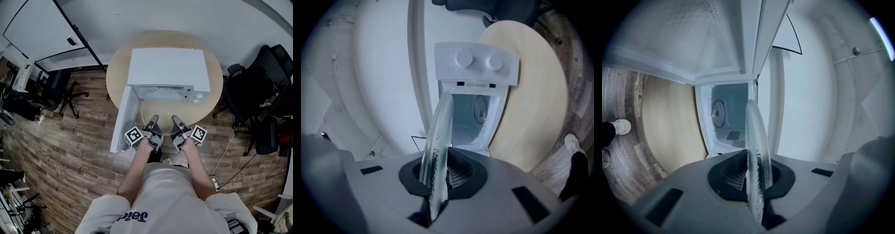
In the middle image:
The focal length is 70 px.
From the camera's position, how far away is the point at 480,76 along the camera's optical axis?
150 millimetres

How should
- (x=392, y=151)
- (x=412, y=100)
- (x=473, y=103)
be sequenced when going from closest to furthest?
(x=473, y=103)
(x=412, y=100)
(x=392, y=151)

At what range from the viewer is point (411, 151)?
6.655 ft

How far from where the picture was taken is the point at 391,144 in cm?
201.3

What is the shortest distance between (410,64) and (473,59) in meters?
0.882

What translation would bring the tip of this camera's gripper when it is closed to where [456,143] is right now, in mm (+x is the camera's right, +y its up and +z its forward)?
(53, -109, 274)

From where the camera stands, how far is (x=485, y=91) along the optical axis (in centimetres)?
19.9

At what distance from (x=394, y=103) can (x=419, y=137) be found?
0.758 metres

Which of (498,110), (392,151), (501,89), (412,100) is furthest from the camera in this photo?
(392,151)

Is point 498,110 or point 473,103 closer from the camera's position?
point 498,110

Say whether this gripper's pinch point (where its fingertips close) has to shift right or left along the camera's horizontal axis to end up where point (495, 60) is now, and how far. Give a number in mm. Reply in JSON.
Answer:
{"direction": "right", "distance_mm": 116}

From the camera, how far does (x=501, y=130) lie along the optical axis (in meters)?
0.244

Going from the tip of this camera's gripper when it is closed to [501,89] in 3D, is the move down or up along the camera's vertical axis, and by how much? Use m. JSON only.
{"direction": "up", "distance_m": 0.138}

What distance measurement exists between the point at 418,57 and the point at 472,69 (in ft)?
3.128

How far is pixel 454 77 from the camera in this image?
158 millimetres

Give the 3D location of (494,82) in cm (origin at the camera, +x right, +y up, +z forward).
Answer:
(12.6, 9.2, 16.0)

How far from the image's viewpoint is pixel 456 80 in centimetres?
18.8

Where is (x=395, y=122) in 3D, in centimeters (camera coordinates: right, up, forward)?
(-113.6, -15.2, 125.9)

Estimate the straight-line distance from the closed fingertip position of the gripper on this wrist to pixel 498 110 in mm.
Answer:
237

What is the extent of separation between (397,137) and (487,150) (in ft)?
6.792

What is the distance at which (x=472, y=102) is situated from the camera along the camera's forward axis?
489mm

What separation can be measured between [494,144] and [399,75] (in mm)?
1184

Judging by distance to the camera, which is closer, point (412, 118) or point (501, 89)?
point (501, 89)

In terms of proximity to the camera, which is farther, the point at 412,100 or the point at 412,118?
the point at 412,118

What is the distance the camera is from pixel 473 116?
52.0 centimetres

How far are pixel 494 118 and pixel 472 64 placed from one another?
0.211m

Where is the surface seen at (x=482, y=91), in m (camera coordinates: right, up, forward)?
(0.107, 0.077, 0.198)
